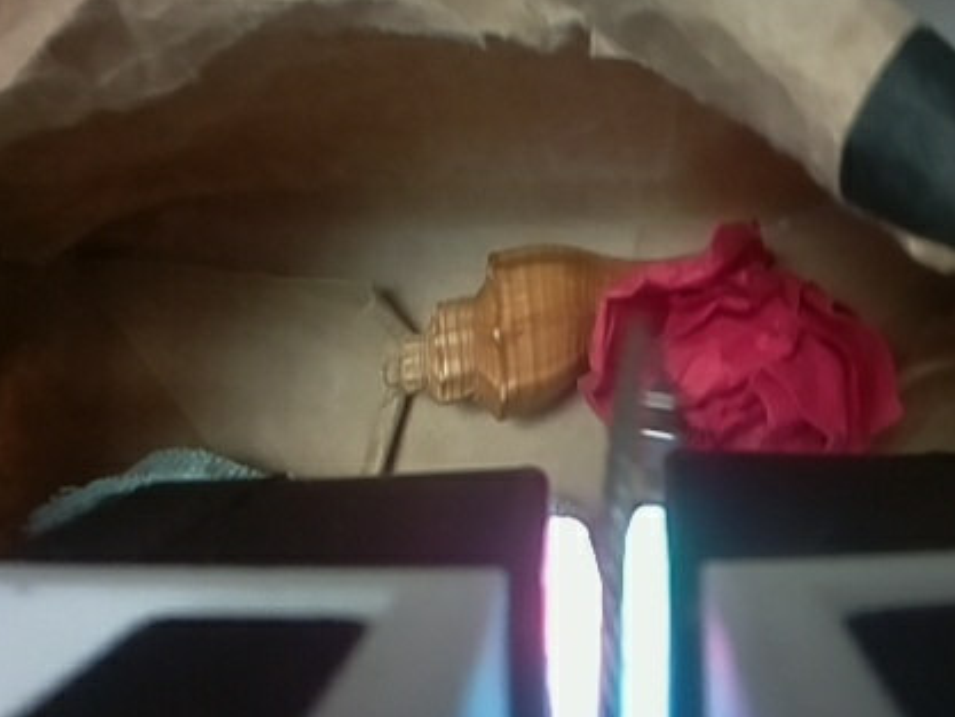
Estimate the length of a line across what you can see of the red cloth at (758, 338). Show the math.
Real span ~ 5.6 cm
Edge pixels: (593, 333), (882, 342)
Span in pixels = sqrt((882 - 593)**2 + (342 - 333)**2) = 289 px
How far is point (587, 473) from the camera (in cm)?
17.0
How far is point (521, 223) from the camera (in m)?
0.175
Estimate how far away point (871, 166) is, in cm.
6.5
